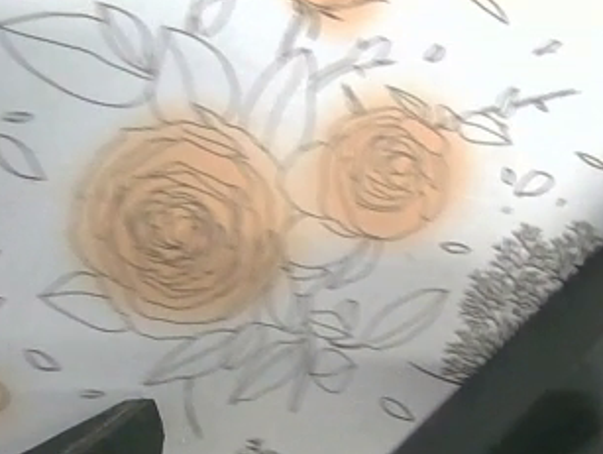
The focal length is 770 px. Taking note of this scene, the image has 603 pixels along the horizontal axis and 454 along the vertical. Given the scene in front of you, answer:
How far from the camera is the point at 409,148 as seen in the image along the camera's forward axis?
0.16 meters

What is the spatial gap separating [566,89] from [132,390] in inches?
4.26

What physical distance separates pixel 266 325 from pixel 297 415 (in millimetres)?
21

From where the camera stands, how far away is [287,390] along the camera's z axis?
158 mm

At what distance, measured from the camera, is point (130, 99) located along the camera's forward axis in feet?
0.47

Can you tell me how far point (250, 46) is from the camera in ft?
0.48

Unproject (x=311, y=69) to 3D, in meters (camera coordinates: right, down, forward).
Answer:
(0.002, -0.029, 0.151)

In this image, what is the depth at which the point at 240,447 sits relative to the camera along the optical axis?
15.7 cm

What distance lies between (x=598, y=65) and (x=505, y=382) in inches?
2.76

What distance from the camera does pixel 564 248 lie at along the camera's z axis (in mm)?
167

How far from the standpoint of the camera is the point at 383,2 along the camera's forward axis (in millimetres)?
152

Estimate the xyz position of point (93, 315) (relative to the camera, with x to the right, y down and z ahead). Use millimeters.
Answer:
(-39, 17, 148)

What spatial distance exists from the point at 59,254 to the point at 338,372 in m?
0.06

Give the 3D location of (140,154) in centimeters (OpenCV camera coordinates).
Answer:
(-2.9, -1.3, 14.6)

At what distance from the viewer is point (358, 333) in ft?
0.52

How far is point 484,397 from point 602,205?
5.2 centimetres

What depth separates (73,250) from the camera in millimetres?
146
